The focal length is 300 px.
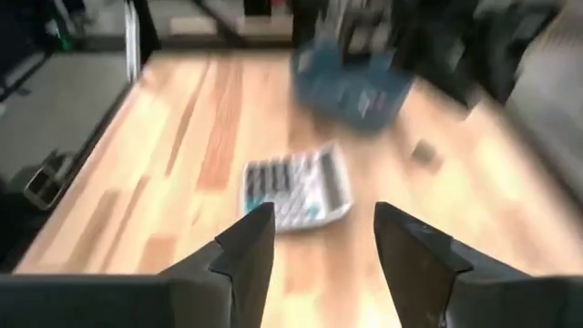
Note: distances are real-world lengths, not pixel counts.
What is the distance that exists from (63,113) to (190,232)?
0.376 meters

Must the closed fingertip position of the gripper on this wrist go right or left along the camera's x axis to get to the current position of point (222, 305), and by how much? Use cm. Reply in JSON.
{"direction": "left", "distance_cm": 2.4}

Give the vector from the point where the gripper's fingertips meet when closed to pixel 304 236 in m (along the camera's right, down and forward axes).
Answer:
(0.001, 0.073, 0.269)

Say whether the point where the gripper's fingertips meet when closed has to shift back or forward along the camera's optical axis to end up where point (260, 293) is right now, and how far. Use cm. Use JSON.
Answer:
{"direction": "back", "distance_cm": 2.7}

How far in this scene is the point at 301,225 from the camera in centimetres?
36.6

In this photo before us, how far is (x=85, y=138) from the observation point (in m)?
0.489

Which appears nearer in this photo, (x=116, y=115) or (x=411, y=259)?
(x=411, y=259)

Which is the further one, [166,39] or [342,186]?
[166,39]

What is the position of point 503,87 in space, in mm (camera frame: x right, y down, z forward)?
(159, -60, 223)

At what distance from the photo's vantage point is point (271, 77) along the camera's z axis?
634 millimetres

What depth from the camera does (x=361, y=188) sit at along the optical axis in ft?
1.428

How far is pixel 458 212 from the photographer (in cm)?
40.9

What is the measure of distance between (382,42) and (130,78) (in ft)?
1.840

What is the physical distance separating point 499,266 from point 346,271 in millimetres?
306

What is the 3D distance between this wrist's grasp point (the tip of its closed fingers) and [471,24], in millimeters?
238

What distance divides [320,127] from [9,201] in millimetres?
456

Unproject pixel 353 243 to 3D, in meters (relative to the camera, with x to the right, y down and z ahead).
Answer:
(0.074, 0.099, 0.372)

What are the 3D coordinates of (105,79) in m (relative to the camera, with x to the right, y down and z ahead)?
(-0.401, -0.180, 0.612)

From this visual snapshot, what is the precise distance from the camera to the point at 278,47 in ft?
2.327

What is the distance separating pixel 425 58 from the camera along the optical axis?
244 mm

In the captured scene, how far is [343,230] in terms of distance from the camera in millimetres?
386

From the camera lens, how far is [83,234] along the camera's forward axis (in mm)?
371

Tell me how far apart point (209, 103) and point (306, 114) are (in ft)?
0.619

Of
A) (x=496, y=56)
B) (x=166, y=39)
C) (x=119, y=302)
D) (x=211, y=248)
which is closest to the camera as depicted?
(x=119, y=302)

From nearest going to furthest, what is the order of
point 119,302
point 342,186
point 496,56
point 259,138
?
1. point 119,302
2. point 496,56
3. point 342,186
4. point 259,138

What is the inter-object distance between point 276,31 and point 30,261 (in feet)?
2.154
